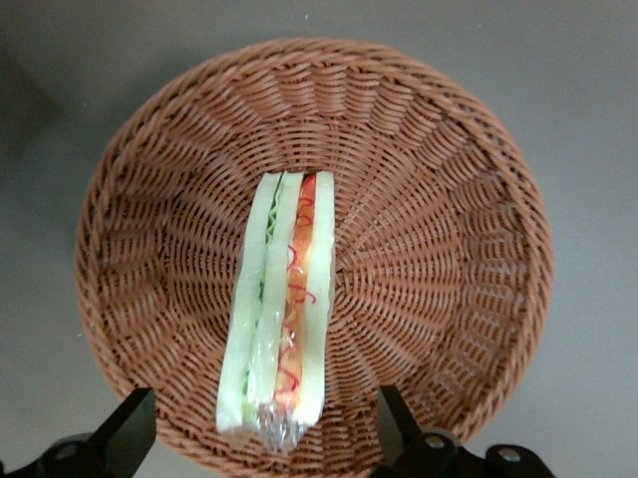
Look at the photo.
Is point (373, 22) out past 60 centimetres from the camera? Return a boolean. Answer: False
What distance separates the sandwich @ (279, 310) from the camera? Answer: The depth of the sandwich @ (279, 310) is 19.7 centimetres.
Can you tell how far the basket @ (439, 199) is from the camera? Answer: The basket @ (439, 199) has a depth from the camera of 27.1 centimetres.
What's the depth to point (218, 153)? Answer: Relative to the camera, point (218, 153) sits at a depth of 26.4 centimetres.
